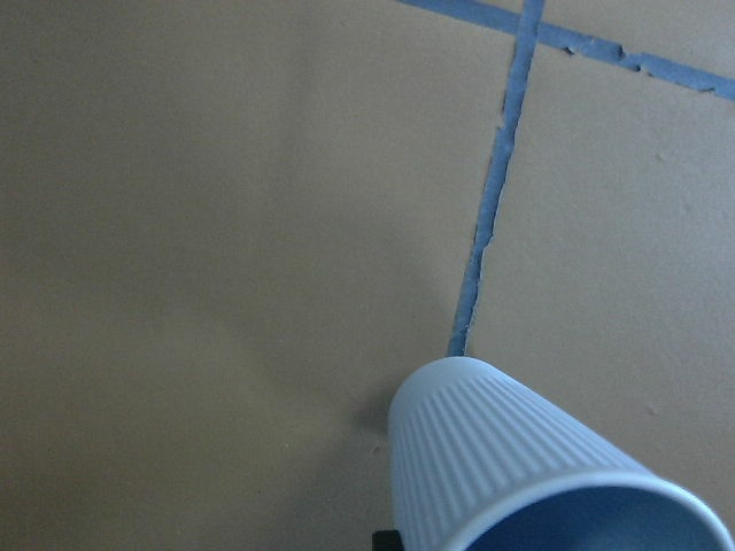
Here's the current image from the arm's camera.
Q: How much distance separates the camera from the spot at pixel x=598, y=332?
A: 0.246 m.
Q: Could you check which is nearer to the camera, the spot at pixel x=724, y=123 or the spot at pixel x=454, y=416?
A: The spot at pixel x=454, y=416.
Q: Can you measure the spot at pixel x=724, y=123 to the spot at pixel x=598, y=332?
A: 0.112 m.
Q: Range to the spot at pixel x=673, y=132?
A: 0.241 m.
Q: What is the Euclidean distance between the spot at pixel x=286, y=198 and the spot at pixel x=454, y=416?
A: 0.108 m.
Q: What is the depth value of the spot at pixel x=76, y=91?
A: 0.204 m.
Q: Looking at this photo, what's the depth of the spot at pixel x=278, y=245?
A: 0.221 m.
